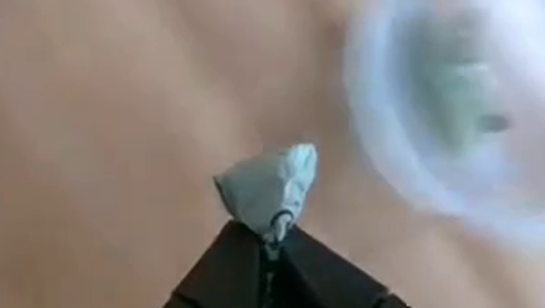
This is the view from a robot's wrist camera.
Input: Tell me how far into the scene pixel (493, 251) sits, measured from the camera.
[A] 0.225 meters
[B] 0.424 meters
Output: A
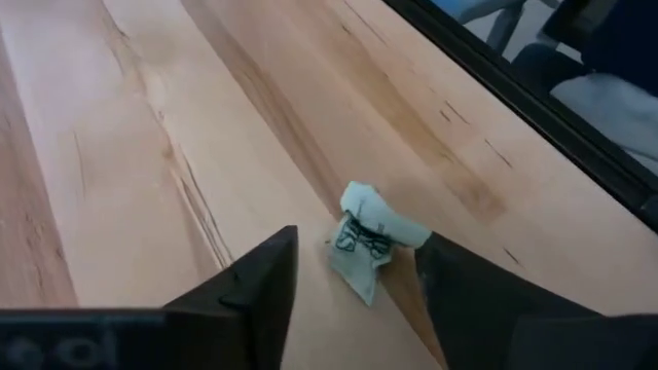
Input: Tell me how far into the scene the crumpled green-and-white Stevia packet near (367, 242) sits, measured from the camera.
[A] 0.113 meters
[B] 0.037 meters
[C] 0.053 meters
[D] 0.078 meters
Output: A
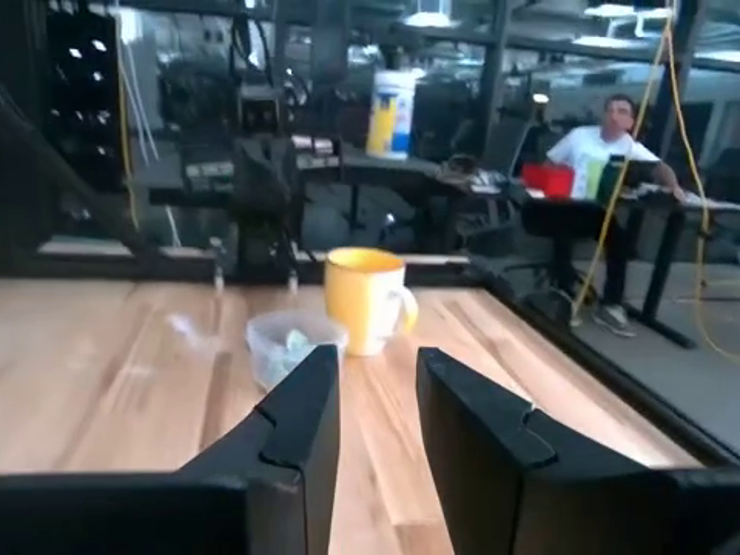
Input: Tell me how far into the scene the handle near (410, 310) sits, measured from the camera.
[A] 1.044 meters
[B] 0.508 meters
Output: B
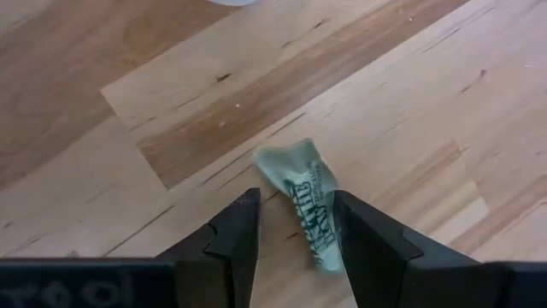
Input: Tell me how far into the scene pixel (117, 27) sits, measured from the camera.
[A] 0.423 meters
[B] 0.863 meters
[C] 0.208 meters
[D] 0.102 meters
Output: D
